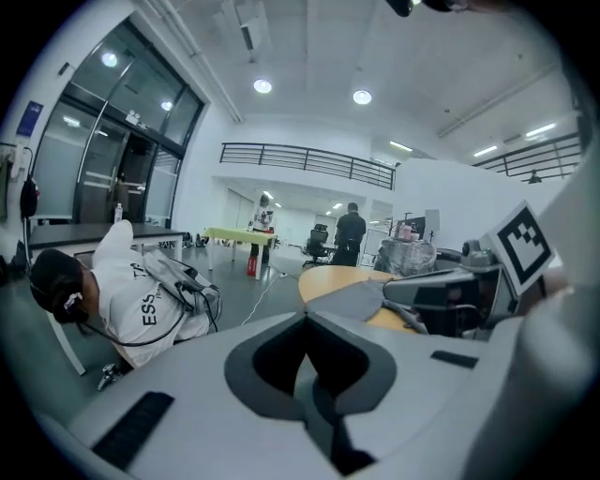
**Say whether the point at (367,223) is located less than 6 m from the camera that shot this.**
Yes.

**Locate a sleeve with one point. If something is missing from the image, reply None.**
(354,298)

